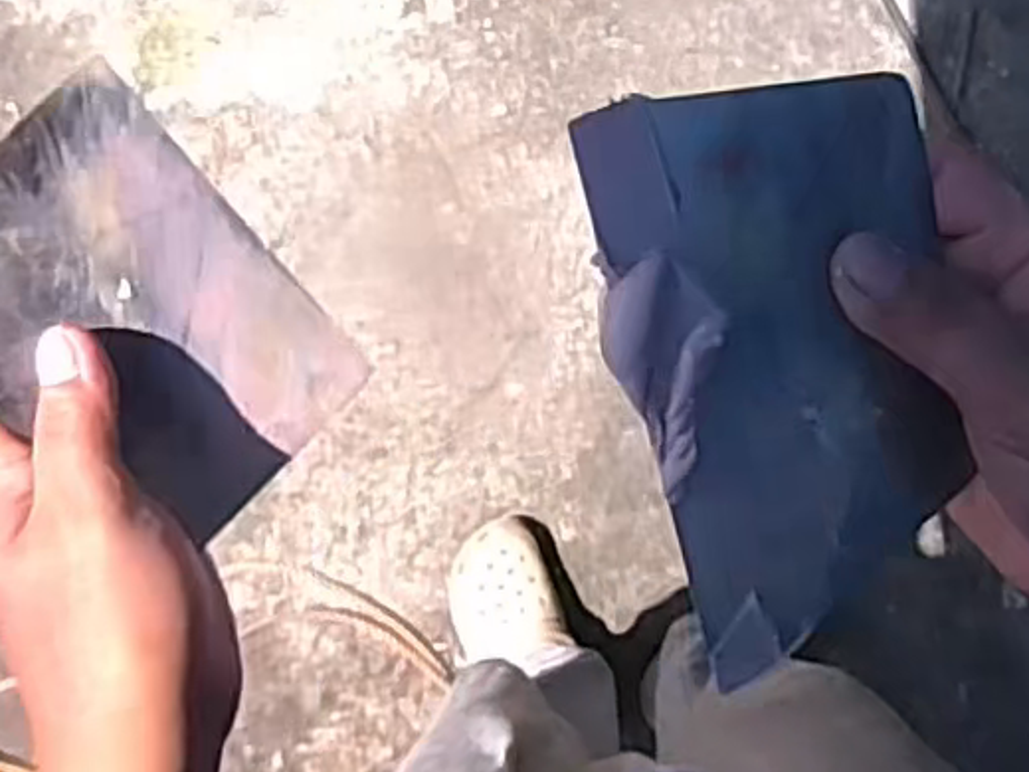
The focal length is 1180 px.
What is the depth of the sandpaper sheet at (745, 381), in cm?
28.7
